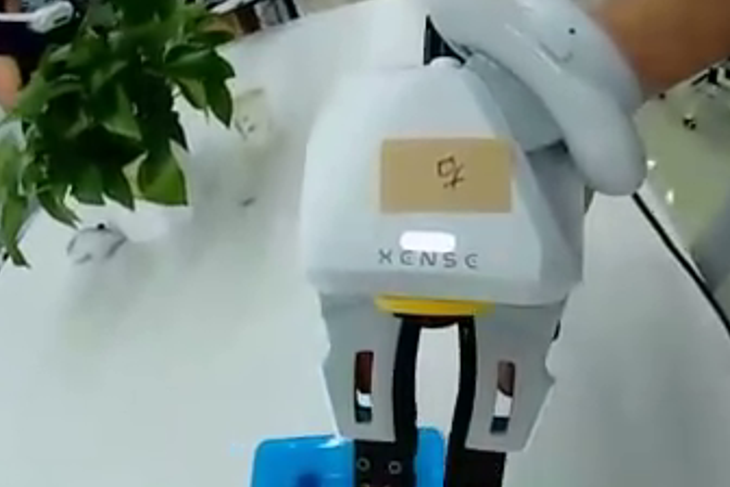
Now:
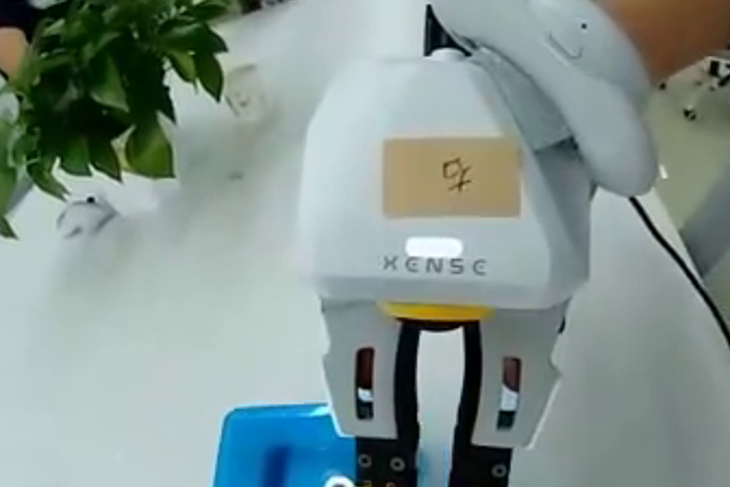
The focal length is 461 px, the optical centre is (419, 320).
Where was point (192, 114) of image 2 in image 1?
[202, 140]
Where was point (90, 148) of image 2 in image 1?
[102, 177]
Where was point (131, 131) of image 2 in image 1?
[143, 159]
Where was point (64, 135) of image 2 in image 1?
[74, 163]
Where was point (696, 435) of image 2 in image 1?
[712, 450]
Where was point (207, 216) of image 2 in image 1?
[221, 243]
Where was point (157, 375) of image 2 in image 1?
[179, 404]
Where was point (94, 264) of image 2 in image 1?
[106, 290]
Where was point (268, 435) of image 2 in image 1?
[297, 466]
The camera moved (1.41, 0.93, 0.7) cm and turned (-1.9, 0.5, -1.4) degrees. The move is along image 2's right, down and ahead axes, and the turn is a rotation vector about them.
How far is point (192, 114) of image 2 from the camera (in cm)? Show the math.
Same point in image 1: (202, 140)
Lens distortion: too large to triangulate
Depth ≈ 73.9 cm
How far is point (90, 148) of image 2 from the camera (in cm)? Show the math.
Same point in image 1: (102, 177)
Lens distortion: too large to triangulate
Depth ≈ 36.9 cm
